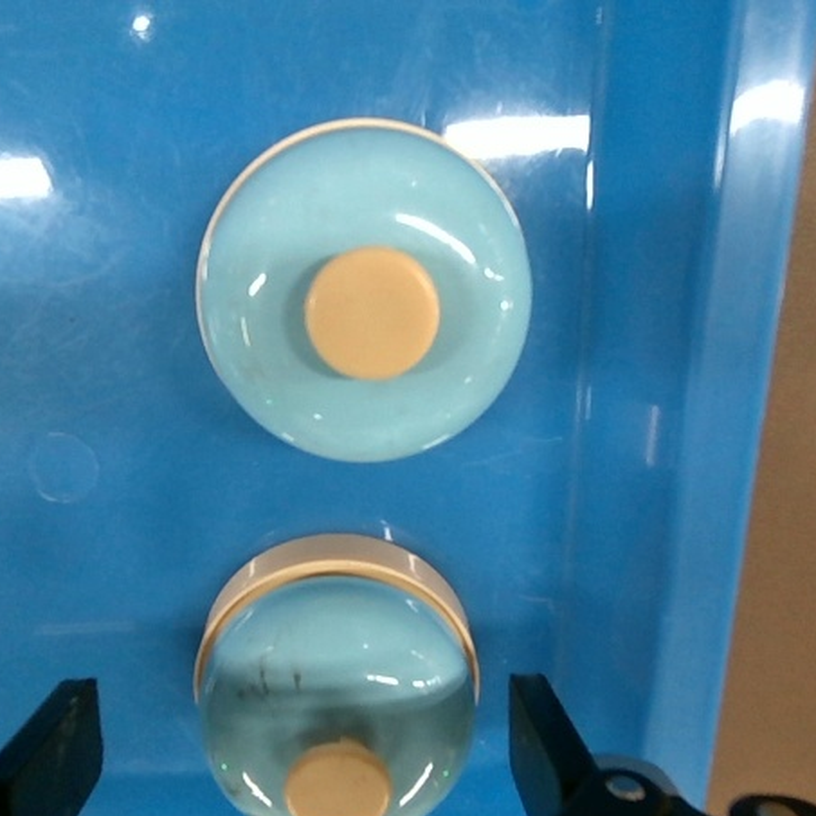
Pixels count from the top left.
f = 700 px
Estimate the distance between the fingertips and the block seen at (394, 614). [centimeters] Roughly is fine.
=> not in view
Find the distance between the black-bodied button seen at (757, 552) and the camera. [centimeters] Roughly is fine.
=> black-bodied button not found
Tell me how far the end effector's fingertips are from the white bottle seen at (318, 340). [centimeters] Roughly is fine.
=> not in this picture
